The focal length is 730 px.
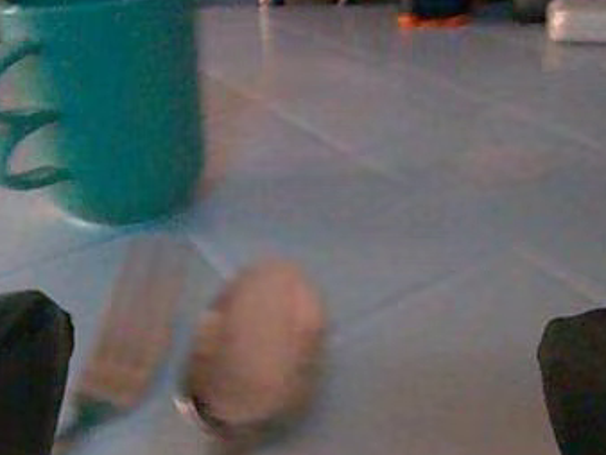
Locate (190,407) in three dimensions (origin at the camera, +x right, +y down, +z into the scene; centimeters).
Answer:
(-3.2, 5.1, 19.9)

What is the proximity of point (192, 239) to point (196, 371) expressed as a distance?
0.331ft

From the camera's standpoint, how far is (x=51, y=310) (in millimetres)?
94

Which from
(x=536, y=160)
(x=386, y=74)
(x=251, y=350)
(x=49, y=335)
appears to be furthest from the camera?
(x=386, y=74)

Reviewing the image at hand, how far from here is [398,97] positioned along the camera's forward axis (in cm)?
44.8

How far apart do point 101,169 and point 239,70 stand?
0.253 m

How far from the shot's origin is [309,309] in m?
0.219

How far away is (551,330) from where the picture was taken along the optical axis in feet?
0.343

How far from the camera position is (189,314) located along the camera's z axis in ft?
0.811

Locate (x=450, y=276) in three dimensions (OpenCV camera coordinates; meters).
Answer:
(0.052, 0.018, 0.267)

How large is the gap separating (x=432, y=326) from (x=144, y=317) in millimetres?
97

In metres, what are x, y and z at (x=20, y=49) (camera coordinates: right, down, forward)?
(-0.102, -0.064, 0.258)

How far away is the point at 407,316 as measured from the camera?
0.802 feet

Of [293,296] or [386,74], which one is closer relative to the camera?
[293,296]

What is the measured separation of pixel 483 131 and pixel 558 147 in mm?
39

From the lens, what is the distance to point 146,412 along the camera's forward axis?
202mm

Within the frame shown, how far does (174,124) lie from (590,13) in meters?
0.358

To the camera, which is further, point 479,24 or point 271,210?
point 479,24

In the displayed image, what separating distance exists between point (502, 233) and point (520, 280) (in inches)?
1.38

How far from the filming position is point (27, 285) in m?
0.266

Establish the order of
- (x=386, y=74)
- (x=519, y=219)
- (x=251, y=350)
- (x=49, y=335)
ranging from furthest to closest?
1. (x=386, y=74)
2. (x=519, y=219)
3. (x=251, y=350)
4. (x=49, y=335)

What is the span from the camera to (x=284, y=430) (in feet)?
0.644
